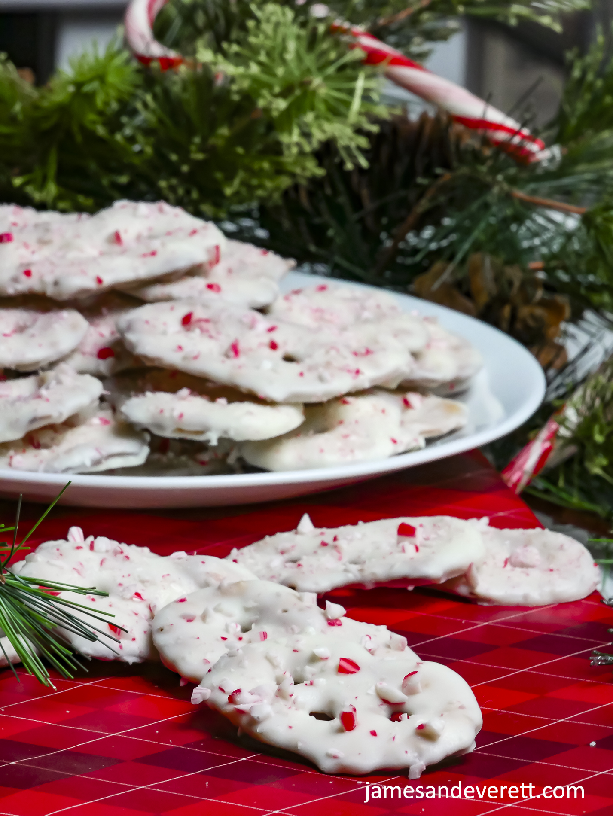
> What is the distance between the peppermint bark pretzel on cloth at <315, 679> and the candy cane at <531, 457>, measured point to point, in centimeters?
15.8
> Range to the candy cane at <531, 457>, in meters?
0.422
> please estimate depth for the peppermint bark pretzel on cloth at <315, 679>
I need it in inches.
11.2
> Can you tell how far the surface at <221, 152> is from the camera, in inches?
18.6
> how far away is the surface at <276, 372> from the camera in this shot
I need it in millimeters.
366
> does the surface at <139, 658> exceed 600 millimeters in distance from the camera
no
